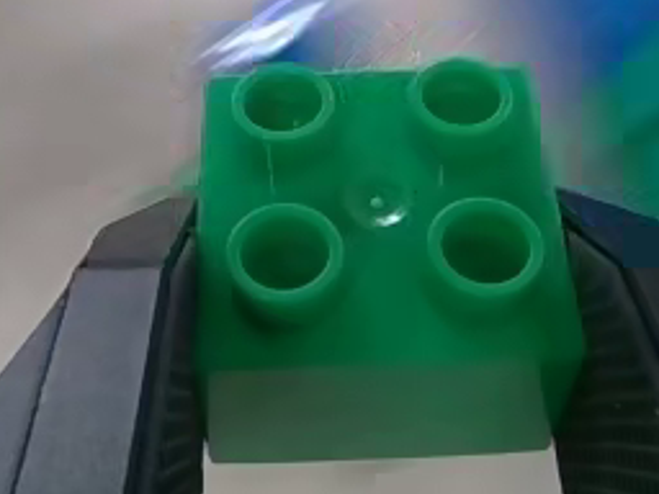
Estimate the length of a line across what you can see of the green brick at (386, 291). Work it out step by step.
Physical span: about 3.4 cm
Endpoints: (380, 72), (392, 455)
Span in pixels = sqrt((392 - 380)^2 + (455 - 72)^2) = 383 px
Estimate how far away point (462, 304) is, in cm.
7.8
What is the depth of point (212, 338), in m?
0.081
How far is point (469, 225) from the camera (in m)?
0.083
